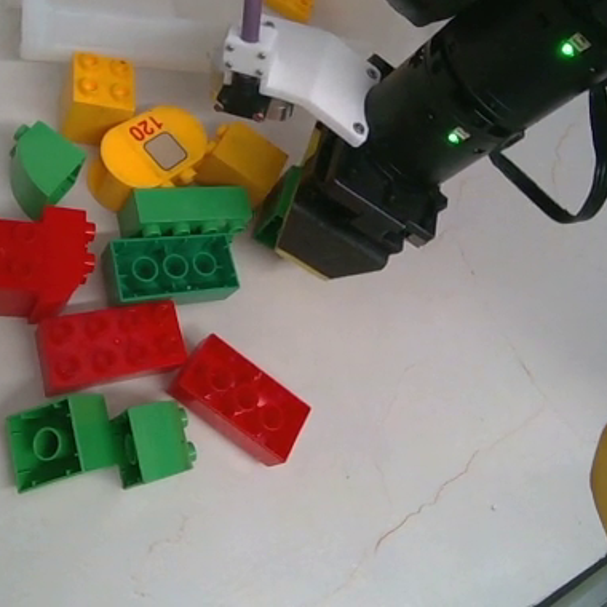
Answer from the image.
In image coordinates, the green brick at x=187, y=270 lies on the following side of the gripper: left.
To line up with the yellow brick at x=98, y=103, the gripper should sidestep left.
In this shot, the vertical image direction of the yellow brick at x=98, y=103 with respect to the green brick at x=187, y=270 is up.
